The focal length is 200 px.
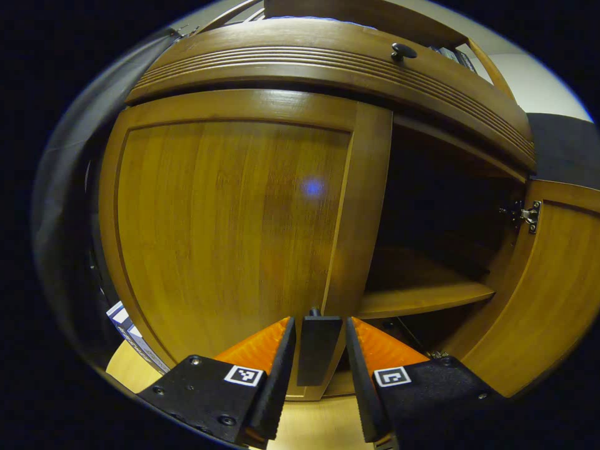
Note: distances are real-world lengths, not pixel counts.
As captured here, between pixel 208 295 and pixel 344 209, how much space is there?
161 mm

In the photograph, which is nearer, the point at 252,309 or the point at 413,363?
the point at 413,363

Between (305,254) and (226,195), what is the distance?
0.279 feet

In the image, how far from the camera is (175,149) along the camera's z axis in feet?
0.447

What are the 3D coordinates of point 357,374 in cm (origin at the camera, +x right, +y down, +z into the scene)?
(2.4, 8.0, 6.6)

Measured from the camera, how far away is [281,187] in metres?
0.150

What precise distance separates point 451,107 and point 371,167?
11.6cm

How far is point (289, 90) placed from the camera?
0.419 ft

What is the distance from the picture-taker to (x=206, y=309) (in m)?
0.181

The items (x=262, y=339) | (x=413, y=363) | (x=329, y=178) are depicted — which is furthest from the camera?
(x=329, y=178)

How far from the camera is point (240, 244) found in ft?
0.535

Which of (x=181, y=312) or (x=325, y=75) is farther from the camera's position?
(x=181, y=312)

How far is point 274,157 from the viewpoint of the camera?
142 mm

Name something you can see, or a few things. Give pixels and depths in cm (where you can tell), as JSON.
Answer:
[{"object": "small dark knob", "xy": [403, 50]}, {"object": "dark upright handle", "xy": [318, 347], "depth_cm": 13.5}, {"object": "shelf", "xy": [424, 294]}, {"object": "wooden shoe cabinet", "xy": [325, 60]}]

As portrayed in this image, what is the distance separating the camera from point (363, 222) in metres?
0.155

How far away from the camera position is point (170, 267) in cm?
16.8

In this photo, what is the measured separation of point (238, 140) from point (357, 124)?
0.092 m

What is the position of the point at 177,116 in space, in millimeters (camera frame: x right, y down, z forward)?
(-111, -106, 125)
